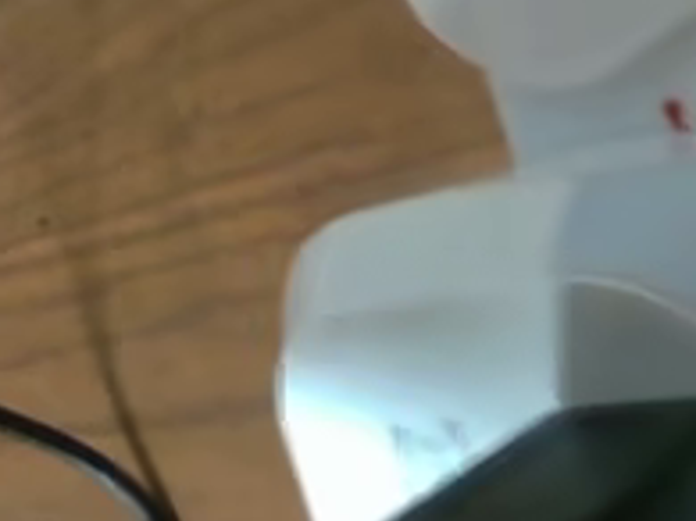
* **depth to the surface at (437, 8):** 12 cm
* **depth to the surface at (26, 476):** 27 cm
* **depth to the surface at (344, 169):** 18 cm
